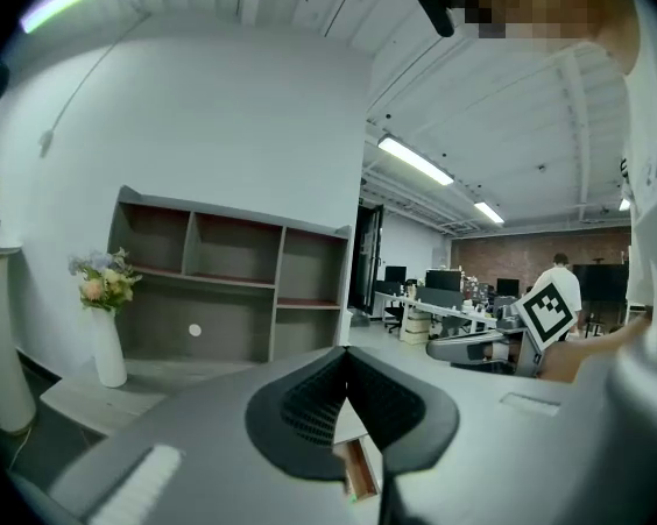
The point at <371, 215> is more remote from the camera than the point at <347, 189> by 9.2 feet.
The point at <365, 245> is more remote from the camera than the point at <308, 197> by 9.7 feet.
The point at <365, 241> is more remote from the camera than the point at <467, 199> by 4.3 feet.
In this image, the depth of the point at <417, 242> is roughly 13.5 feet.
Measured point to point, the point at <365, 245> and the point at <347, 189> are 9.8 feet apart.
